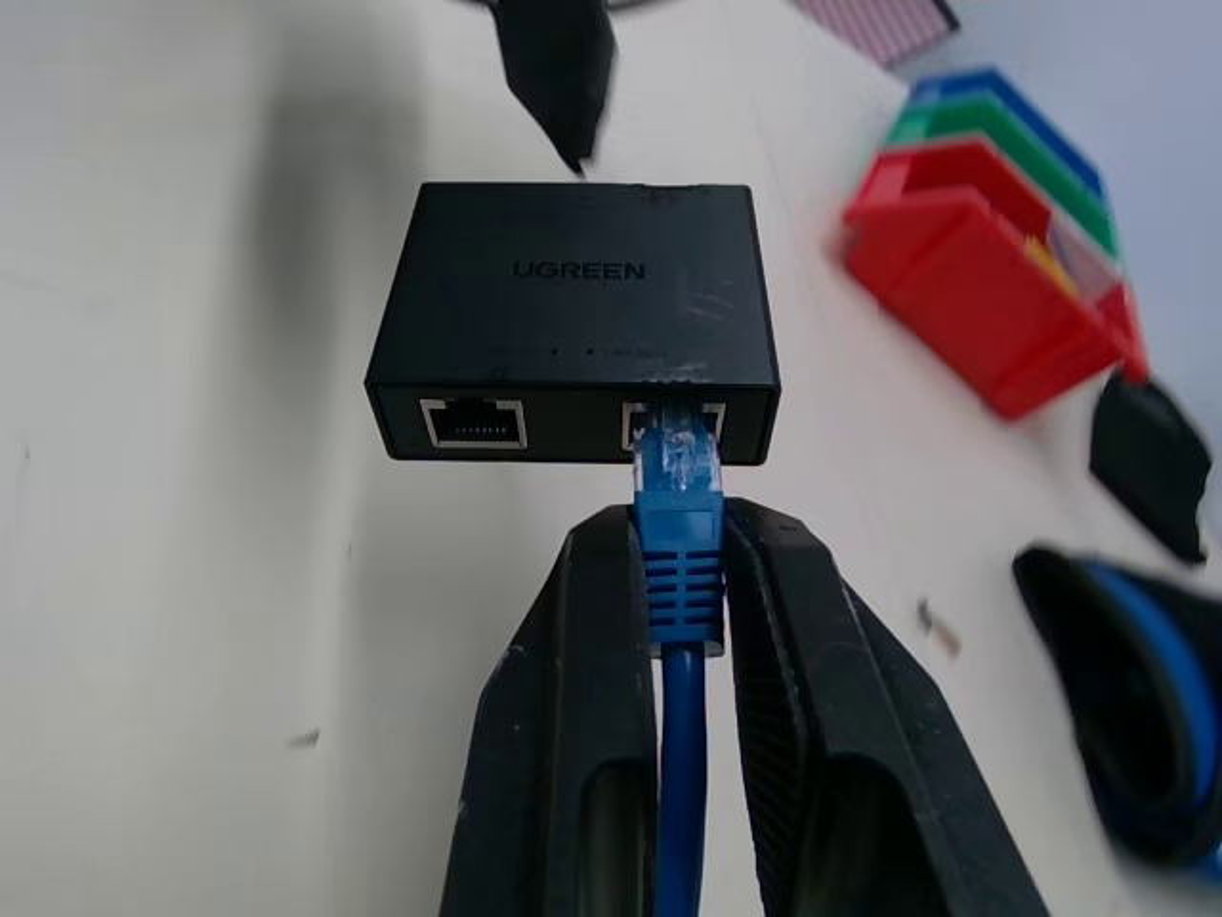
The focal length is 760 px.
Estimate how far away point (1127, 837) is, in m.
0.297
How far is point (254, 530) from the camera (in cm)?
17.8
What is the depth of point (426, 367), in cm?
10.6
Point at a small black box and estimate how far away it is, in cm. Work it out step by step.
Position in the image: (554, 310)
Opposite edges: (383, 320), (771, 325)
Apparent span = √((771 − 383)² + (325 − 320)²) = 388 px
True span ≈ 5.8 cm
Depth = focal length × true span / apparent span = 760 × 5.8 / 388 = 11.4 cm
